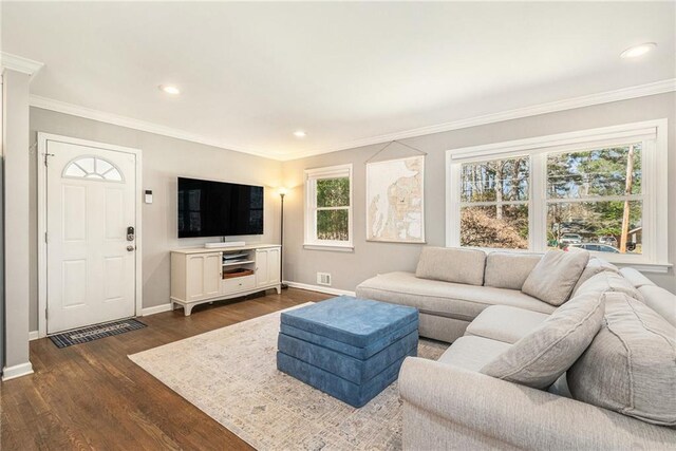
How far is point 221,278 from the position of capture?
431cm

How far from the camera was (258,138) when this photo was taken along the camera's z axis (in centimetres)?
465

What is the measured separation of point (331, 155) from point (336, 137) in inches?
21.3

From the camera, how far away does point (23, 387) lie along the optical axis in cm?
223

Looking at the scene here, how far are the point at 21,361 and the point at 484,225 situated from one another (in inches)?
183

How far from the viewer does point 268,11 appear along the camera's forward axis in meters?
1.88

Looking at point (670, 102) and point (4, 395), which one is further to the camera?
point (670, 102)

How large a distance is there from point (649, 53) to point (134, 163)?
5.17m

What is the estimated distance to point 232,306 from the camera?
4.36 meters

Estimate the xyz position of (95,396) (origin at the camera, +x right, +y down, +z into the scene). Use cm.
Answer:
(-168, 118, 212)

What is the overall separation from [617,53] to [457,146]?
67.5 inches

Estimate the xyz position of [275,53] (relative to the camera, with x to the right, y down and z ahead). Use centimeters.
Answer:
(-48, -131, 233)

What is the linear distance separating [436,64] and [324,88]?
1019mm

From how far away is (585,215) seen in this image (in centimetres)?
322

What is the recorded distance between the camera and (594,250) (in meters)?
3.17

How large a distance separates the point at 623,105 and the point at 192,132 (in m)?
5.00

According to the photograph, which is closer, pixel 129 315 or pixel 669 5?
pixel 669 5

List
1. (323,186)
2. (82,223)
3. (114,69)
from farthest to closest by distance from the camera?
1. (323,186)
2. (82,223)
3. (114,69)

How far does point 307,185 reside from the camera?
5.41 meters

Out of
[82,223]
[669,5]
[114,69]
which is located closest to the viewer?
[669,5]

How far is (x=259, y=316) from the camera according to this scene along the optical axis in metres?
3.91

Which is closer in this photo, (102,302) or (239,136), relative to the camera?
(102,302)

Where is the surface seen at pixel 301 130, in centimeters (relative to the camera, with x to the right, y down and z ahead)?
(-50, -130, 421)
